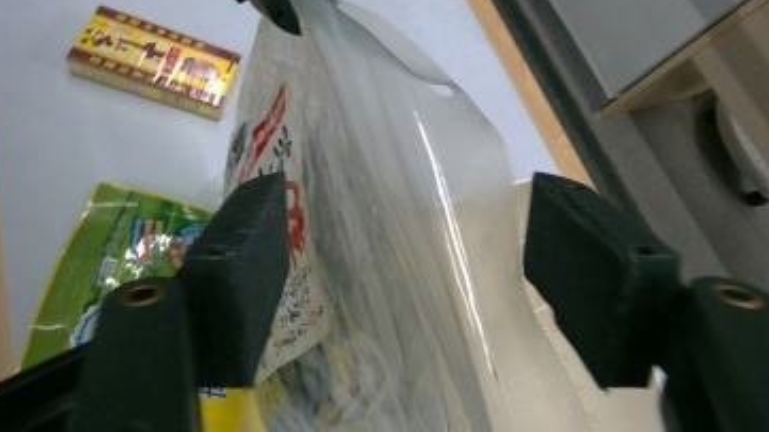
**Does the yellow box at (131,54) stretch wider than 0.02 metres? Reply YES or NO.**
YES.

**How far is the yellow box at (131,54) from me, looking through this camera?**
It's 370 millimetres away.

